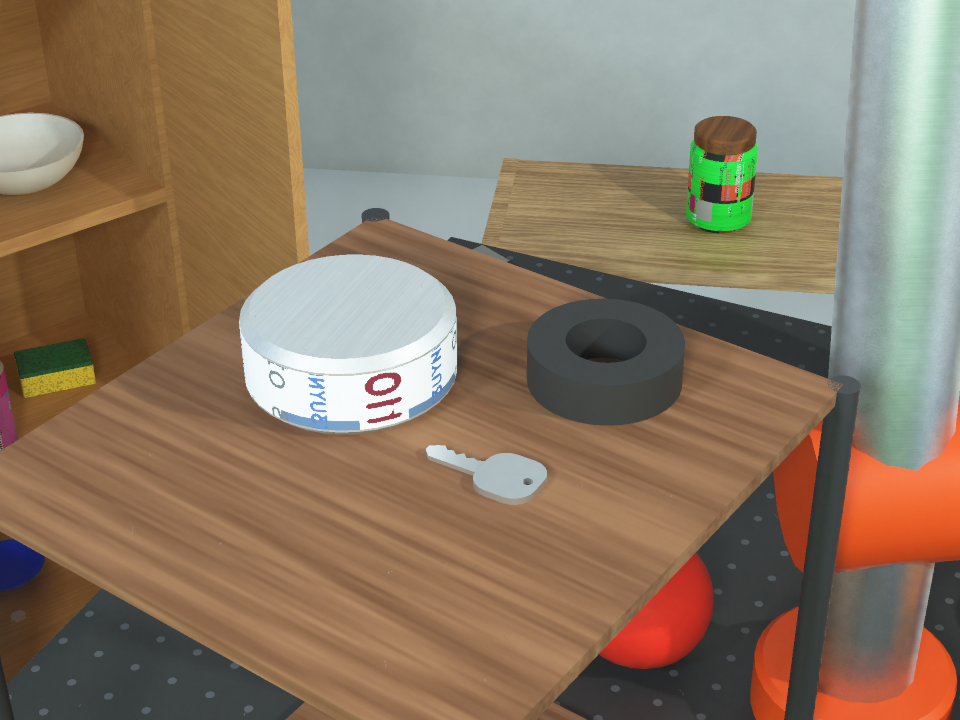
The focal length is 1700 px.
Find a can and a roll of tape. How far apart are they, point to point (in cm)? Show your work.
Can: at (349, 344), depth ≈ 64.1 cm
Roll of tape: at (605, 383), depth ≈ 64.7 cm
Offset in the image plane ≈ 9.8 cm
Depth offset = 64.7 − 64.1 = 0.6 cm
Distance = √(offset in the image plane² + depth offset²) = √(9.8² + 0.6²) = 9.8 cm
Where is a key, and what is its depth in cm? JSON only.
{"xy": [496, 474], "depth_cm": 62.7}
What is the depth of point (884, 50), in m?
0.693
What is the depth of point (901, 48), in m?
0.688
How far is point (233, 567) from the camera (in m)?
0.589
